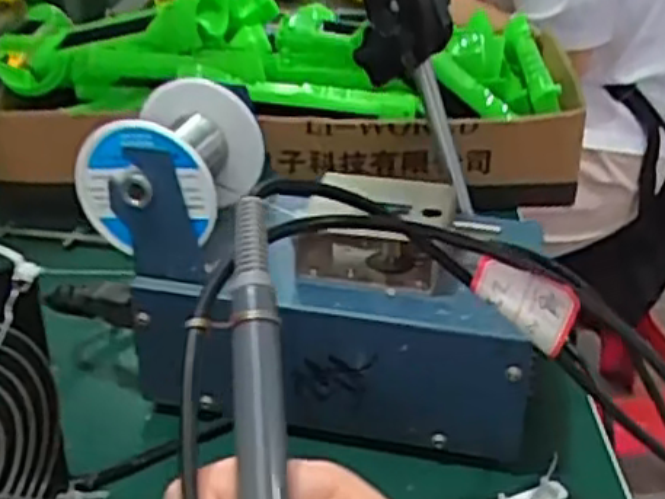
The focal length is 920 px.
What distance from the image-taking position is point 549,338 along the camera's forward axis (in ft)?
1.098

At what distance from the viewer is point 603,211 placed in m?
1.179

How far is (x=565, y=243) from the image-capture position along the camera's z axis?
1.180 meters

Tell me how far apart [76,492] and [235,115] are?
0.603ft

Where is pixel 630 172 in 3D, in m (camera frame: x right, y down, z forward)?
(0.376, -0.097, 1.165)

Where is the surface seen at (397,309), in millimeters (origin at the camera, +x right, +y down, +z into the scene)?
(28, 25, 391)

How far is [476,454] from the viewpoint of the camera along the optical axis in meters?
0.405

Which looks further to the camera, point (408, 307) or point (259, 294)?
point (408, 307)

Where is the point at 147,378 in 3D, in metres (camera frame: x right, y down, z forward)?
(-0.088, 0.062, 0.435)

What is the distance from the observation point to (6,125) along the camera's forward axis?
0.615 m

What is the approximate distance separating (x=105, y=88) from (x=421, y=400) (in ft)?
1.238

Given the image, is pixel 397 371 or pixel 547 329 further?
pixel 397 371

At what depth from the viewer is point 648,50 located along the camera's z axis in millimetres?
1142

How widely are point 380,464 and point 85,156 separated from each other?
18.9cm

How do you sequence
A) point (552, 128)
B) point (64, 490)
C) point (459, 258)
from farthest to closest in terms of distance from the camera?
point (552, 128) > point (64, 490) > point (459, 258)

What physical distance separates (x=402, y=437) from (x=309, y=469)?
15.9 centimetres

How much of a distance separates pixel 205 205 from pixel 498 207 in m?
0.308

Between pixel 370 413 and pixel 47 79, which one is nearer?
pixel 370 413

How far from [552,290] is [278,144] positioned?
327 millimetres

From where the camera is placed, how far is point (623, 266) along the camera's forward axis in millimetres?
1213

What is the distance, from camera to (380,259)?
16.48 inches

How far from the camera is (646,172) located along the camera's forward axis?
1.168 m

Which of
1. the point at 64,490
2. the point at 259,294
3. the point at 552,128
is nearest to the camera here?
the point at 259,294
